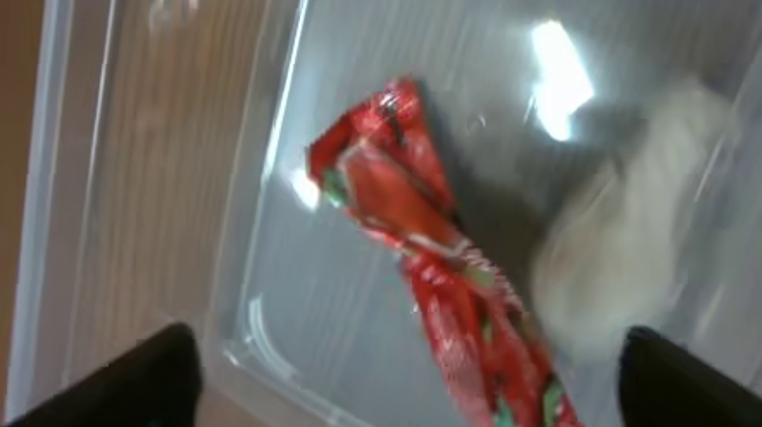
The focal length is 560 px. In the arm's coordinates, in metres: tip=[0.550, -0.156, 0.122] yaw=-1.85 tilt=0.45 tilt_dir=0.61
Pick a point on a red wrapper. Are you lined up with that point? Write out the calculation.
Red wrapper: pixel (438, 276)
Where the gripper would land: (524, 201)
Offset right in the picture ~ -0.024 m
Offset up in the picture ~ -0.022 m
Picture right, in the arm's axes = (cos(yaw), sin(yaw)) = (cos(-1.85), sin(-1.85)) = (-0.276, -0.961)
Picture up, in the arm's axes = (-sin(yaw), cos(yaw)) = (0.961, -0.276)
Move = offset right * picture right + offset up * picture up = -0.024 * (-0.276, -0.961) + (-0.022) * (0.961, -0.276) = (-0.015, 0.029) m
Goal = tip + move = (0.550, -0.156) + (-0.015, 0.029) = (0.535, -0.127) m
Distance to move = sqrt((-0.015)**2 + 0.029**2) = 0.033 m
Lined up (within 0.02 m)? 0.033 >= 0.02, so no
